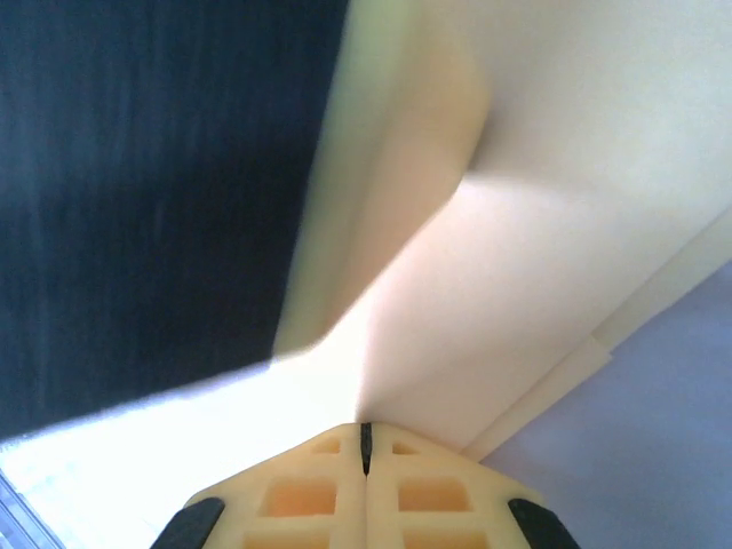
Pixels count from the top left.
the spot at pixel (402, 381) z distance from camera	85 millimetres
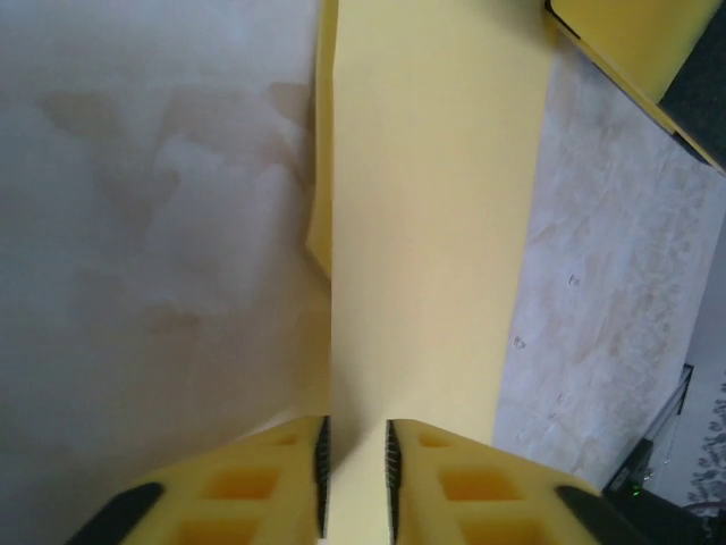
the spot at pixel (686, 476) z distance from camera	649 millimetres
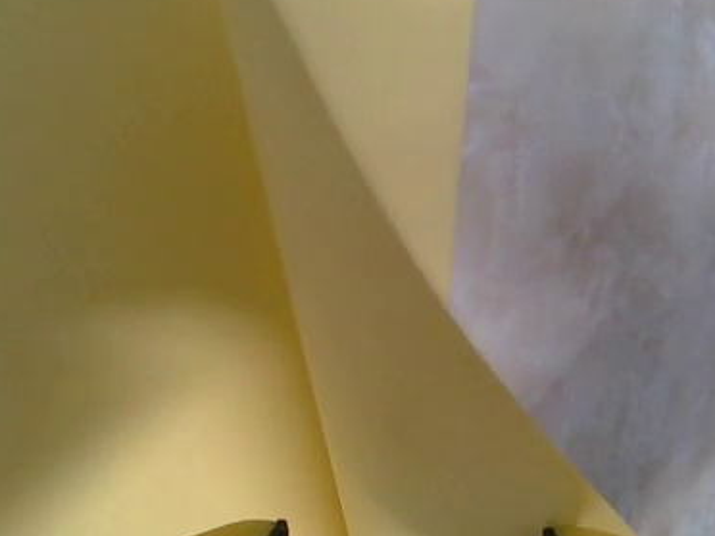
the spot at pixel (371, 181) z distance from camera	136 millimetres
